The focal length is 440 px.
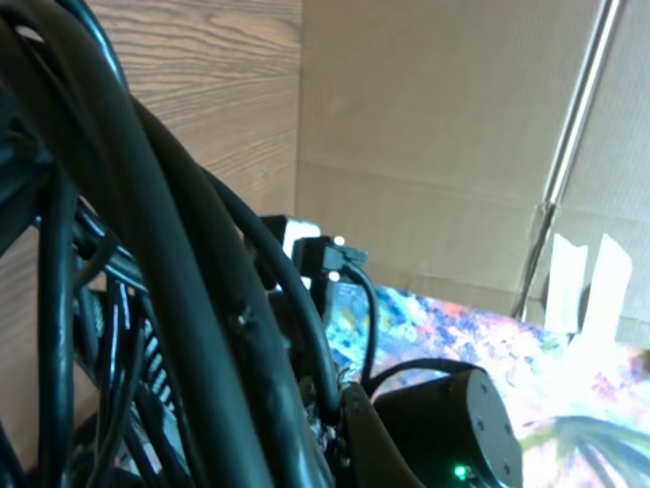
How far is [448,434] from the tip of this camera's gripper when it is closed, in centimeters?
13.6

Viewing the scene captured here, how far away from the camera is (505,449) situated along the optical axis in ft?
0.710

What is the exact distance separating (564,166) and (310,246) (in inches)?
22.27

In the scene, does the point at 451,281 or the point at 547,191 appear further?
the point at 451,281

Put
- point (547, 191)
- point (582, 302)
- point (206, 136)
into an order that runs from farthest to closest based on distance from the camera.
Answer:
point (582, 302), point (547, 191), point (206, 136)

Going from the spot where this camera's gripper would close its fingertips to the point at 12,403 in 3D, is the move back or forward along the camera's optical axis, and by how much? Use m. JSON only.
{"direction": "forward", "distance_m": 0.261}

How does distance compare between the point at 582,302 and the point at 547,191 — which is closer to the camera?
the point at 547,191

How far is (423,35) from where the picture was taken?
645mm

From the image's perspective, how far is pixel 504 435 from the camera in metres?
0.222

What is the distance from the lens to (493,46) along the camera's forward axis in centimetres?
61.8

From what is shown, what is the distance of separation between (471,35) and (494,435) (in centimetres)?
58.1

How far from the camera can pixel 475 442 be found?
7.87 inches

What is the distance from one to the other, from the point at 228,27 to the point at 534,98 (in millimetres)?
431

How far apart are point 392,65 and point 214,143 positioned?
31.2 centimetres

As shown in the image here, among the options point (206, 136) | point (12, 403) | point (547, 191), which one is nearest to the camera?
point (12, 403)

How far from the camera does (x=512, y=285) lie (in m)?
0.745

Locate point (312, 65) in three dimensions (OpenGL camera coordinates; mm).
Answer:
(-21, 292, -721)

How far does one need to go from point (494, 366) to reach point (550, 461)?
24.7 cm

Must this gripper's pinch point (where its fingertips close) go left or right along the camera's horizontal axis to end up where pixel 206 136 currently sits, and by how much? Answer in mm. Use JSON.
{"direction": "left", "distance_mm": 142}

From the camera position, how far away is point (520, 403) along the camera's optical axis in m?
0.850

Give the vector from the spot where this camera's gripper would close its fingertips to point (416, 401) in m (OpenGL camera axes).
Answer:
(0.044, -0.045, -0.124)

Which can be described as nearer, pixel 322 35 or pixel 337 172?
pixel 322 35

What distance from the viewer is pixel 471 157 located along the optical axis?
688 millimetres

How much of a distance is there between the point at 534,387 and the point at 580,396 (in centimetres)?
7.9

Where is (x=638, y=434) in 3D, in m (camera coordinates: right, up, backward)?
(0.574, -0.348, -0.780)

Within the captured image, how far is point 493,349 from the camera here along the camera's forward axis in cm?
82.7

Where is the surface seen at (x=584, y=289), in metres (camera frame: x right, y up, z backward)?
(0.424, -0.074, -0.704)
